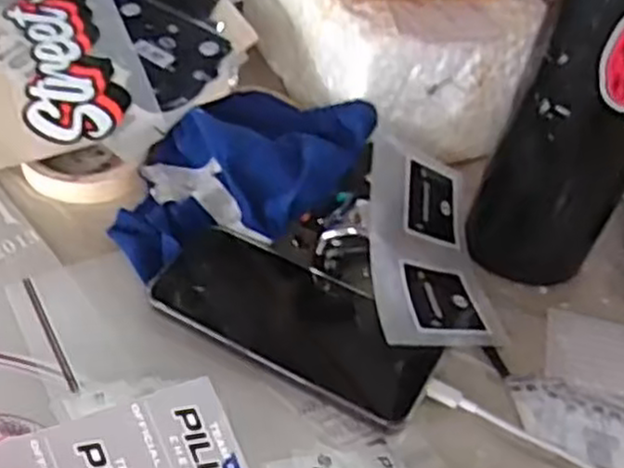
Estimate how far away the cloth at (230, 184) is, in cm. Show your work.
Endpoints: (116, 215), (376, 125)
Physical size ≈ 18.7 cm
Size in the image = √((376 - 116)² + (215 - 125)²) = 275 px
Focal length ≈ 730 px
Distance = focal length × physical size / size in the image = 730 × 18.7 / 275 = 49.6 cm
